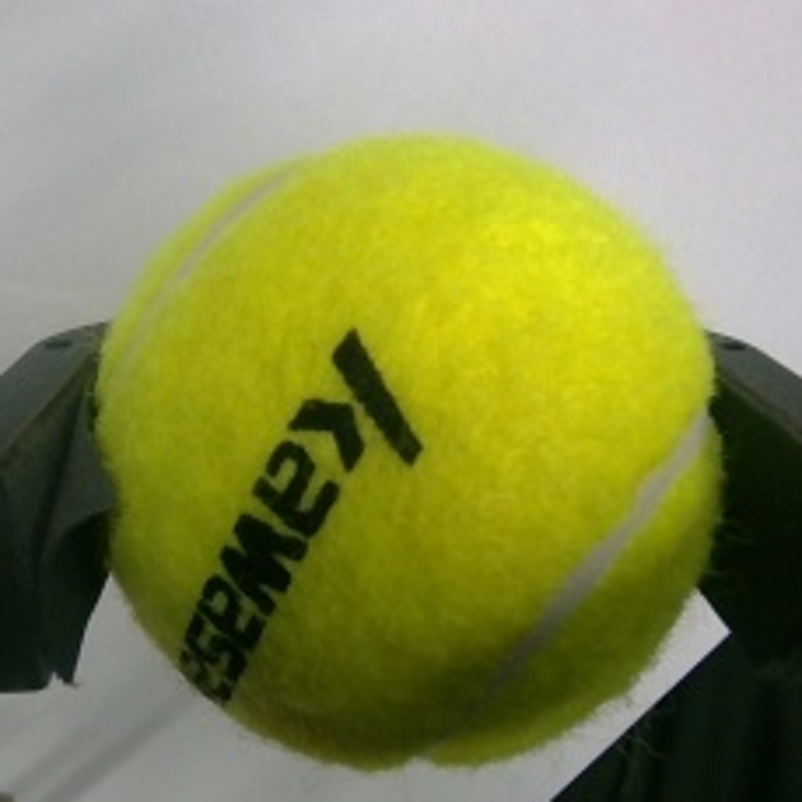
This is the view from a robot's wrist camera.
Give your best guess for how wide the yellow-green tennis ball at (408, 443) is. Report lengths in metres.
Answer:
0.061
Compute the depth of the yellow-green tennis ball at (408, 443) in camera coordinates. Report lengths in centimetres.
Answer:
6.4
